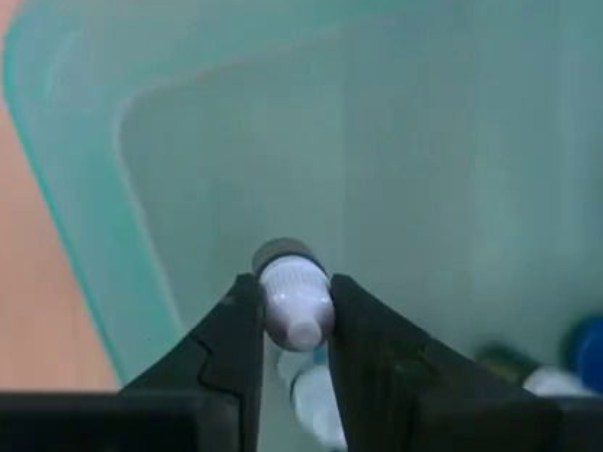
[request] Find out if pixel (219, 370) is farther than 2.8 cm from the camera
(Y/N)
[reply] Y
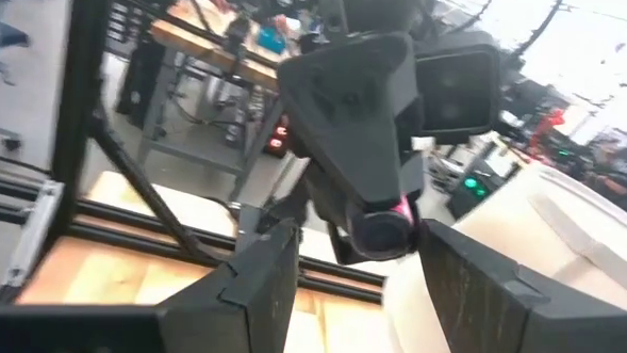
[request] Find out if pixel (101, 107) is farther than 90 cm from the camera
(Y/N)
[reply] N
